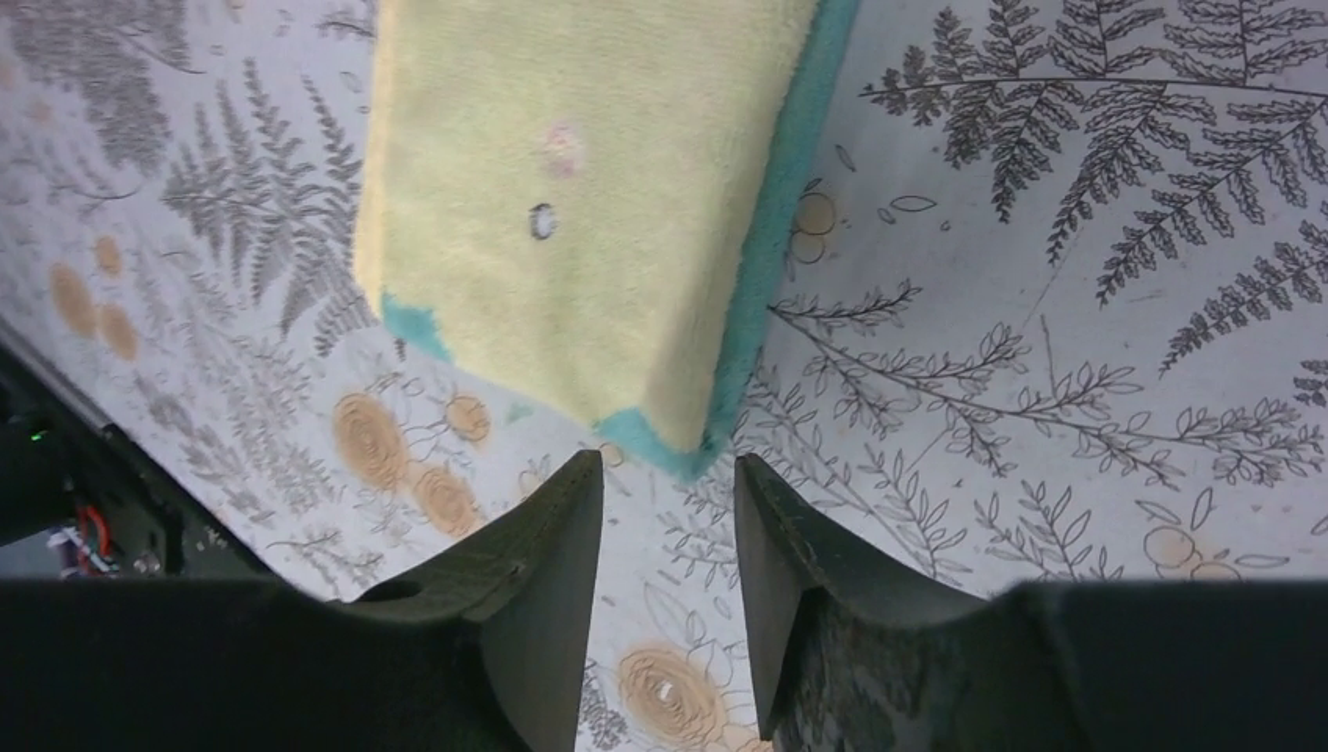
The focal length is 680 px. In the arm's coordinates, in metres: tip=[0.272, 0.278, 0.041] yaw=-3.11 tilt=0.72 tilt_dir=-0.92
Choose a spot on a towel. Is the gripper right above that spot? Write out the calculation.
Towel: at (592, 126)
Where the gripper would land: (724, 417)
Error right in the picture ≈ -0.032 m
Error up in the picture ≈ 0.072 m
Picture right, in the arm's axes = (cos(yaw), sin(yaw)) = (cos(-3.11), sin(-3.11)) = (-1.000, -0.032)
Picture up, in the arm's axes = (-sin(yaw), cos(yaw)) = (0.032, -1.000)
Move = error right × picture right + error up × picture up = -0.032 × (-1.000, -0.032) + 0.072 × (0.032, -1.000) = (0.034, -0.071) m
New position = tip + move = (0.272, 0.278) + (0.034, -0.071) = (0.306, 0.207) m
Distance to move = √(0.034² + (-0.071)²) = 0.079 m
Lined up (within 0.02 m)? 0.079 ≥ 0.02, so no
